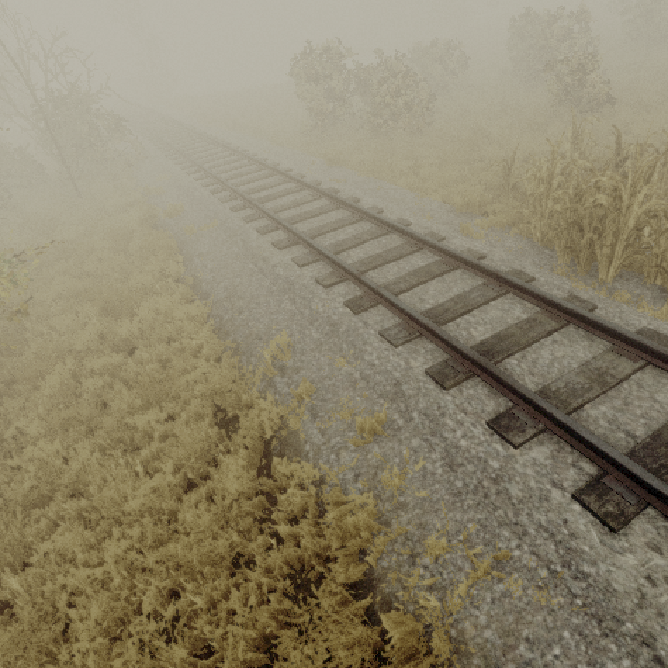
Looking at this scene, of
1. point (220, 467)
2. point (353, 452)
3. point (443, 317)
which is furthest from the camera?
point (443, 317)

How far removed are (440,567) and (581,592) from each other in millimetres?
1041

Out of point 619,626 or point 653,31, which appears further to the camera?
point 653,31

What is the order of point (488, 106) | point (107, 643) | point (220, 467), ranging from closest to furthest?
1. point (107, 643)
2. point (220, 467)
3. point (488, 106)

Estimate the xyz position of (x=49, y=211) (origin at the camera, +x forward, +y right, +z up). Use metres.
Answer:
(15.13, -9.23, 4.00)

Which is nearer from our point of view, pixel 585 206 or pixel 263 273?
pixel 585 206

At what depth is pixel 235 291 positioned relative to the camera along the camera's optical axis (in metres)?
8.29

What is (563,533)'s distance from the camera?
3.56 m

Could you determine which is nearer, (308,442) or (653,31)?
(308,442)

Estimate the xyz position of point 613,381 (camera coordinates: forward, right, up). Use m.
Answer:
(4.62, 2.96, -0.50)

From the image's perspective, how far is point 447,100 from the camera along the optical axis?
20.3 metres

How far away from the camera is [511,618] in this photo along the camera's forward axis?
10.7 ft

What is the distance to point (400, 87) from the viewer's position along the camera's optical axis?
1646 centimetres

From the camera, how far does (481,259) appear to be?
7.32 meters

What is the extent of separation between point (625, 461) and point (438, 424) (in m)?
1.72

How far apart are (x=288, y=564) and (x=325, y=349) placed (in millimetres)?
2809

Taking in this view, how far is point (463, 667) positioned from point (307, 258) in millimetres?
6614

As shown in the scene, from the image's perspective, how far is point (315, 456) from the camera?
496cm

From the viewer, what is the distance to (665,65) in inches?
688

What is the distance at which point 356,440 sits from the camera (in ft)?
15.7

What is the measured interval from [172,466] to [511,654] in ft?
12.3

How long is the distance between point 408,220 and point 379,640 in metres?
7.50

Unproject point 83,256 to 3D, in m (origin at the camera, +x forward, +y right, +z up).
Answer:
(11.43, -6.16, 1.91)
